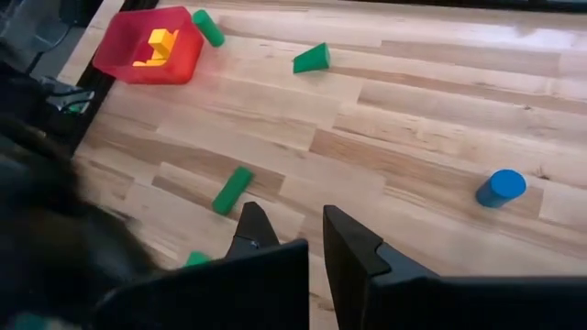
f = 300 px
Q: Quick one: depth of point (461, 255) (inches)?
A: 13.5in
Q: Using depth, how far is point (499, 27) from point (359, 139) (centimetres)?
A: 24.9cm
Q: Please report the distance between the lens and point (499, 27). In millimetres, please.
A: 412mm
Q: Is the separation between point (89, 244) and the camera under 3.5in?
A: no
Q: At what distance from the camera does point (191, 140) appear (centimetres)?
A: 51.3cm
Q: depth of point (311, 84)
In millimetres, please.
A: 475mm
